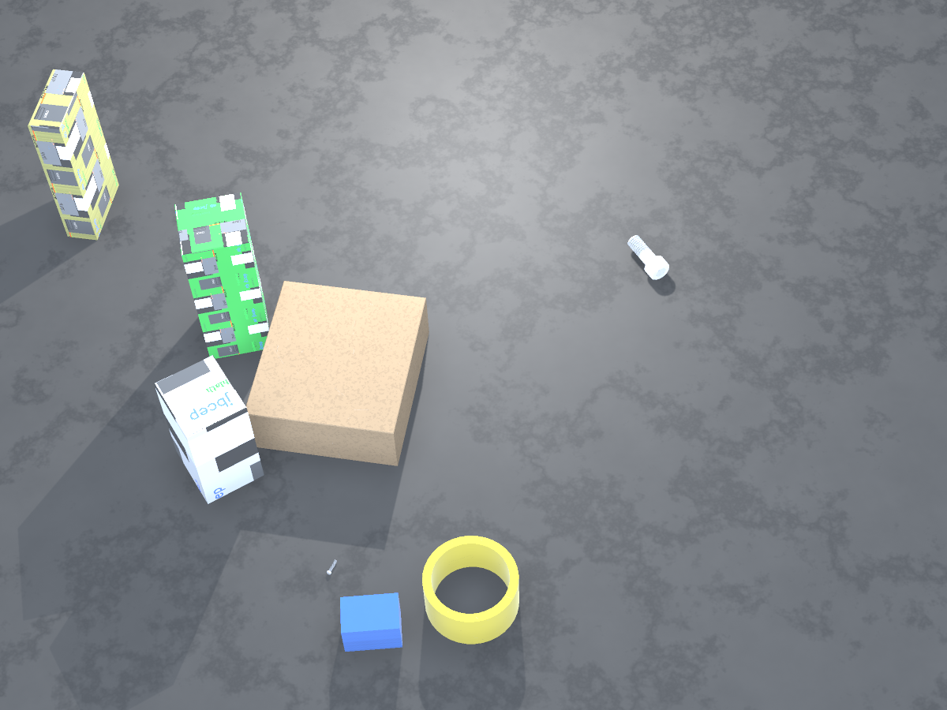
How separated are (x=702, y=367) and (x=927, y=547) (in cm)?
30.5

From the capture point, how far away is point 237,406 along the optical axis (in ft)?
5.329

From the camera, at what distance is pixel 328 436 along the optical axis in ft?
5.590

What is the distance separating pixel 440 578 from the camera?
64.74 inches

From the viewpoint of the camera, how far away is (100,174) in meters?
1.903

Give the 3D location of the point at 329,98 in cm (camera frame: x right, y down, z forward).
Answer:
(-17.8, -31.7, 204.0)

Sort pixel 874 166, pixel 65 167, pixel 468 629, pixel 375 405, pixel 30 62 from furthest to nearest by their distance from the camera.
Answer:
pixel 30 62
pixel 874 166
pixel 65 167
pixel 375 405
pixel 468 629

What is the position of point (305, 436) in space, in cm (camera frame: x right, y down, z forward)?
(-17.3, 8.4, 171.2)

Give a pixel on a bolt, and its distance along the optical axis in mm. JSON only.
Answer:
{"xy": [649, 258], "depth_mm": 1854}

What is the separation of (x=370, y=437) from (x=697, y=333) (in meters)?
0.388

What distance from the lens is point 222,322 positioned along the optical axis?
176.7cm

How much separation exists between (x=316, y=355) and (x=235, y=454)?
0.142 metres

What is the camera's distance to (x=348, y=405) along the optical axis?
169.8 cm

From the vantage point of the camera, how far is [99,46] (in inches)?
82.92

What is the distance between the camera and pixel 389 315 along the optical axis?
1764 millimetres

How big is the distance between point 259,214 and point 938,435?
2.640 feet

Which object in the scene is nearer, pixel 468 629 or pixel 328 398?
pixel 468 629

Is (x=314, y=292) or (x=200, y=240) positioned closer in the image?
(x=200, y=240)
